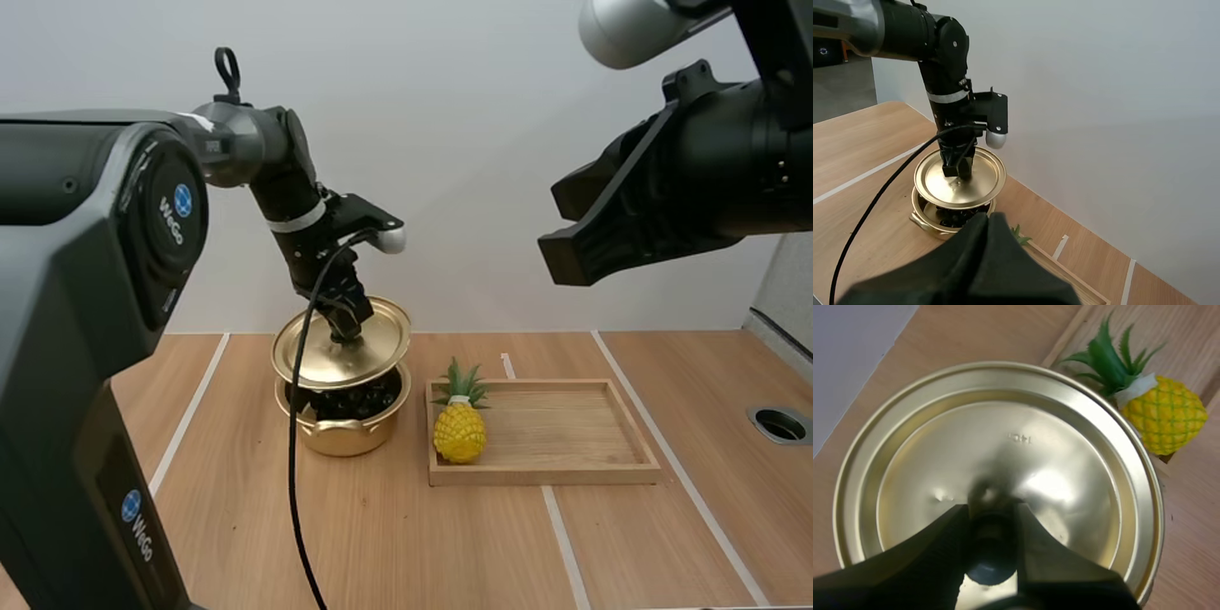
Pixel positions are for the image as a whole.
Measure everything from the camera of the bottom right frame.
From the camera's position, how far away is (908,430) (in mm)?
131

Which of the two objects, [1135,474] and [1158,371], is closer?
[1135,474]

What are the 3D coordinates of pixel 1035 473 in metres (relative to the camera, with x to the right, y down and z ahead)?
(0.008, 0.009, 0.136)

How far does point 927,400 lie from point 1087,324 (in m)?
0.201

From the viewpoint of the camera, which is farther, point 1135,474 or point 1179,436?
point 1179,436

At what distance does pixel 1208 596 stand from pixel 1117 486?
22.2 centimetres

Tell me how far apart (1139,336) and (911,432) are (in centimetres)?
24.5

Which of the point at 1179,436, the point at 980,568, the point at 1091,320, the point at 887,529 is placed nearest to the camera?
the point at 980,568

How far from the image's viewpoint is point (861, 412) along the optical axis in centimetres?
26.0

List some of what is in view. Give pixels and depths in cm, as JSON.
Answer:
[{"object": "gold lid", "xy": [1054, 451], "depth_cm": 13.4}]

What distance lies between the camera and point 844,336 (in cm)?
25.8

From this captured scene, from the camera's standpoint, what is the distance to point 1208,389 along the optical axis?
0.252 m

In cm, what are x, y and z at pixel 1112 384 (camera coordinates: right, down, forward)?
(7.9, -6.3, 21.2)

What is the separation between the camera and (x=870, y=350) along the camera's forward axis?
25.3cm

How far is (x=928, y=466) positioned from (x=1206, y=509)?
27.5cm

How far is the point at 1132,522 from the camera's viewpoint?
0.133m

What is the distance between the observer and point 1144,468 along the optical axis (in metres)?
0.126

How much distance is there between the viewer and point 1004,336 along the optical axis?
0.261 m
